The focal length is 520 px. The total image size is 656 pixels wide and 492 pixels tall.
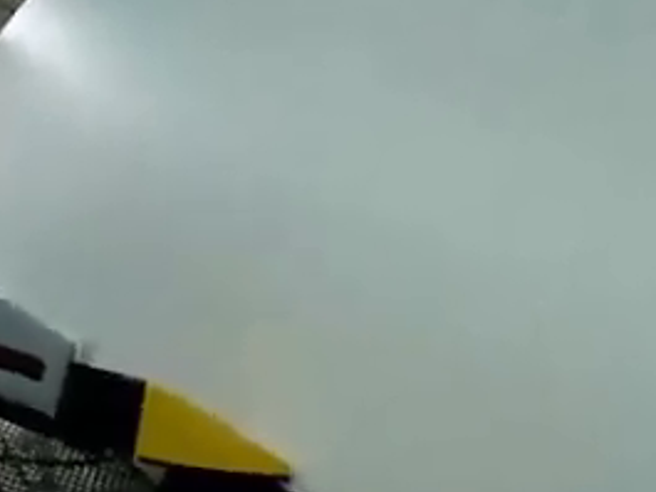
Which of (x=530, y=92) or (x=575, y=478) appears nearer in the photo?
(x=575, y=478)

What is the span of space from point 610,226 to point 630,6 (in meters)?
0.104

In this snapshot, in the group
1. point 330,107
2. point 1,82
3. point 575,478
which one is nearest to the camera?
point 575,478

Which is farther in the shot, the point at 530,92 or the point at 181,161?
the point at 181,161

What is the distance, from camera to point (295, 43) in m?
0.251

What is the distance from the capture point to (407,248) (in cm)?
17.1

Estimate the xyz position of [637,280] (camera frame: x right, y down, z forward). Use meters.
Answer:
(0.088, 0.009, 0.131)

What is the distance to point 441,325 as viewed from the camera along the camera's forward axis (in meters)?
0.154

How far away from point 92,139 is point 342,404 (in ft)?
0.830

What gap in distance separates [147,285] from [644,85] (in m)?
0.218

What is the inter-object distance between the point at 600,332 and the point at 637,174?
5.4 centimetres

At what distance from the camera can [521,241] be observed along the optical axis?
0.153 metres

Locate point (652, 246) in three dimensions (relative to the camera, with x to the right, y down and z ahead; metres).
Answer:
(0.094, -0.002, 0.132)

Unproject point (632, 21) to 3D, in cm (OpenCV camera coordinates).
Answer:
(11.6, -9.2, 16.7)

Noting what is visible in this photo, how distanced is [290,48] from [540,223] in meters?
0.160

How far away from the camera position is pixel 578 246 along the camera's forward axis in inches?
5.66

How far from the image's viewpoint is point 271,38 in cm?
26.4

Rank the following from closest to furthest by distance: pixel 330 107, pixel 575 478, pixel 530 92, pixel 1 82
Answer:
pixel 575 478 < pixel 530 92 < pixel 330 107 < pixel 1 82

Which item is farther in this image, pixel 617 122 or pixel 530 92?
pixel 530 92

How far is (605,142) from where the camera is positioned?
0.153 meters

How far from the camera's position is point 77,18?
18.52 inches

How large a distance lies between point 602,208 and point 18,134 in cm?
45.6

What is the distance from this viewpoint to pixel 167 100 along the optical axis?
11.29 inches
